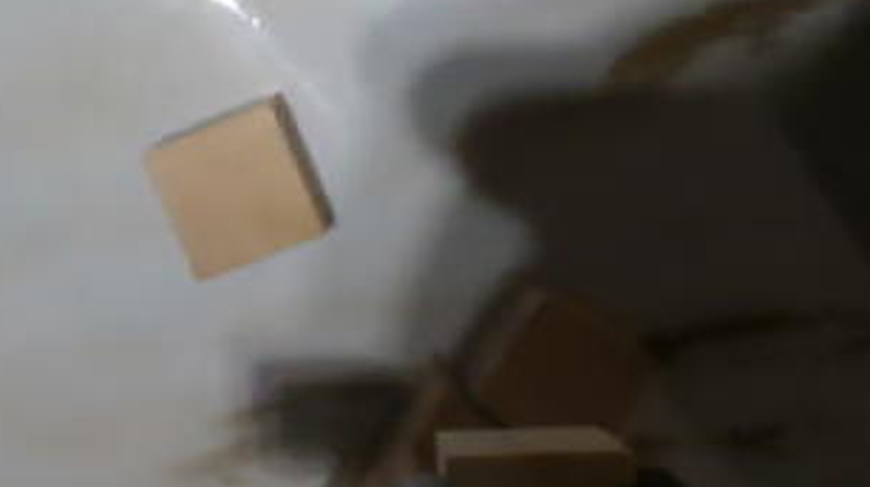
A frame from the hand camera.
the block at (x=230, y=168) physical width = 31 millimetres
